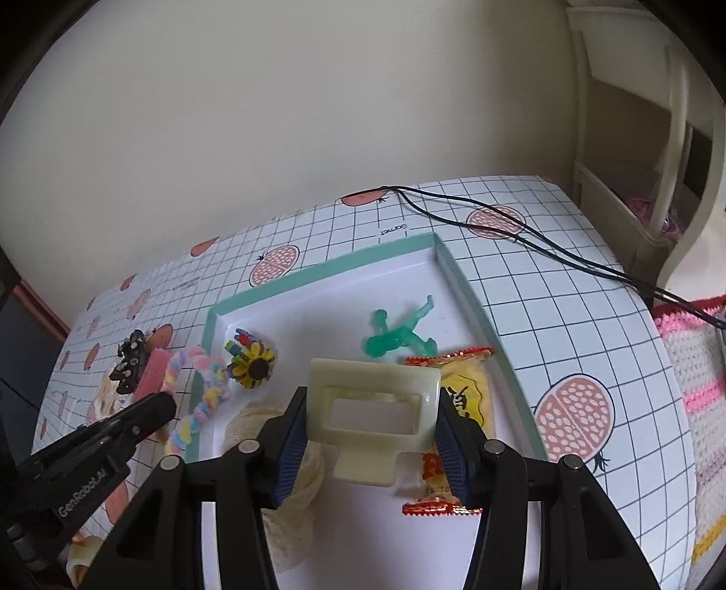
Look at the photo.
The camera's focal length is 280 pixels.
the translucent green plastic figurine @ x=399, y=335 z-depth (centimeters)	19.1
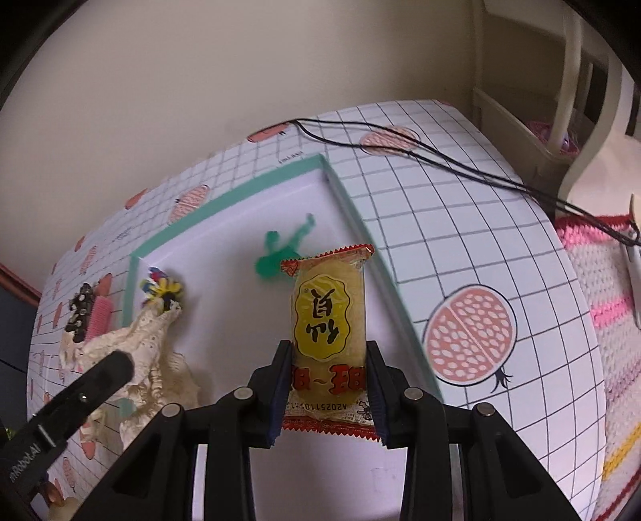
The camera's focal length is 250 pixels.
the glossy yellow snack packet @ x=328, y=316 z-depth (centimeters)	11.5
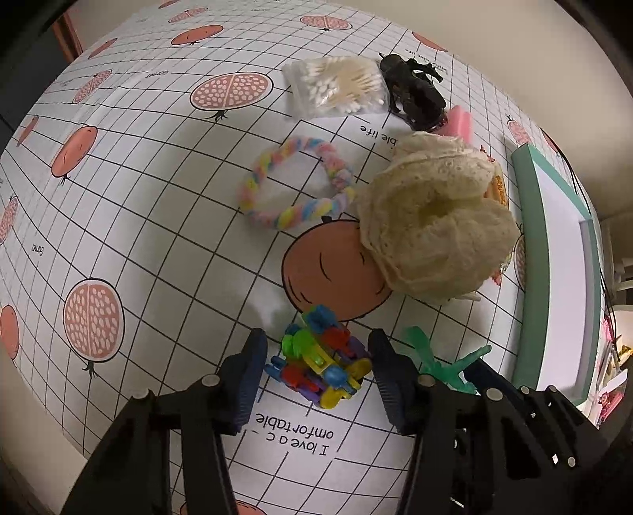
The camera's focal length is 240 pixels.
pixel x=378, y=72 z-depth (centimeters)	14.5
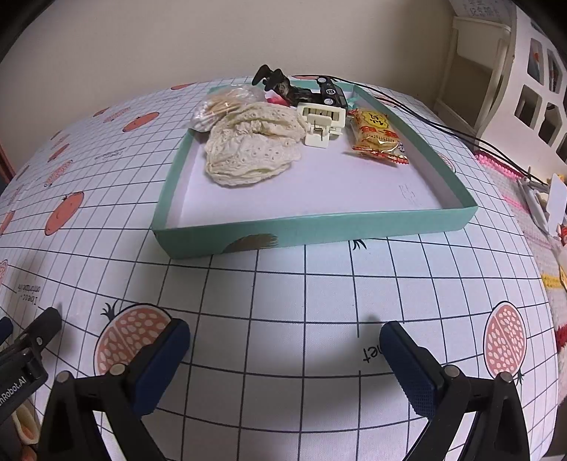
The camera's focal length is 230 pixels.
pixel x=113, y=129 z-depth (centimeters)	31.3
